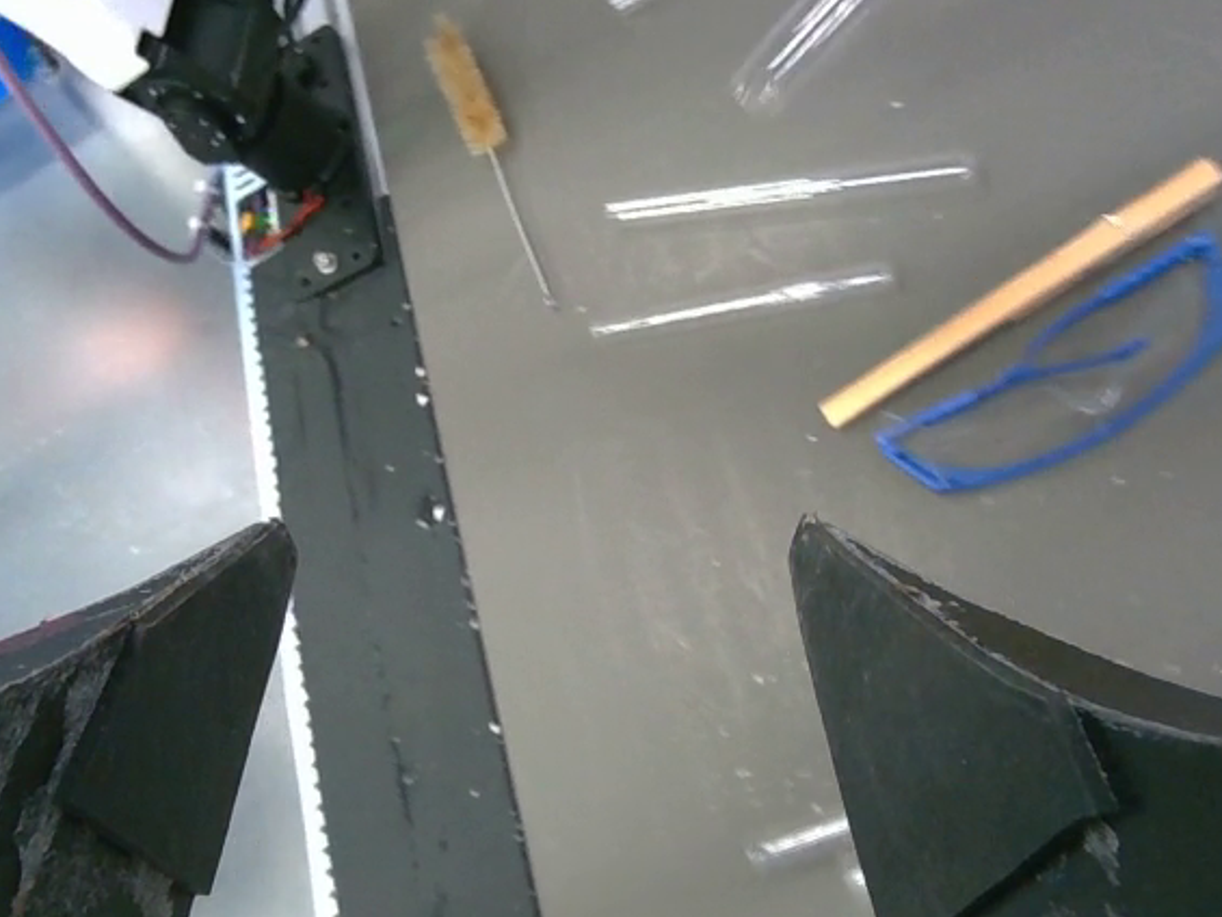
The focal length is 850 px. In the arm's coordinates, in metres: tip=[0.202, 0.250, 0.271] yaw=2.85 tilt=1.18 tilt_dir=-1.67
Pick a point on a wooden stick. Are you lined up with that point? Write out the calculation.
Wooden stick: at (1190, 191)
Going straight down, the gripper lands at: (788, 611)
Offset right in the picture ≈ 0.172 m
Offset up in the picture ≈ 0.158 m
Picture right, in the arm's axes = (cos(yaw), sin(yaw)) = (cos(2.85), sin(2.85)) = (-0.958, 0.287)
Picture up, in the arm's axes = (-sin(yaw), cos(yaw)) = (-0.287, -0.958)
Move = offset right * picture right + offset up * picture up = 0.172 * (-0.958, 0.287) + 0.158 * (-0.287, -0.958) = (-0.210, -0.102) m
New position = tip + move = (0.202, 0.250) + (-0.210, -0.102) = (-0.008, 0.148) m
Length of the move = sqrt((-0.210)^2 + (-0.102)^2) = 0.233 m
Lined up (within 0.02 m)? 0.233 >= 0.02, so no
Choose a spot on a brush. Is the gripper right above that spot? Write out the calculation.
Brush: at (455, 63)
Going straight down, the gripper lands at: (788, 611)
Offset right in the picture ≈ -0.172 m
Offset up in the picture ≈ 0.327 m
Picture right, in the arm's axes = (cos(yaw), sin(yaw)) = (cos(2.85), sin(2.85)) = (-0.958, 0.287)
Picture up, in the arm's axes = (-sin(yaw), cos(yaw)) = (-0.287, -0.958)
Move = offset right * picture right + offset up * picture up = -0.172 * (-0.958, 0.287) + 0.327 * (-0.287, -0.958) = (0.071, -0.363) m
New position = tip + move = (0.202, 0.250) + (0.071, -0.363) = (0.273, -0.113) m
Length of the move = sqrt(0.071^2 + (-0.363)^2) = 0.370 m
Lined up (within 0.02 m)? 0.370 >= 0.02, so no
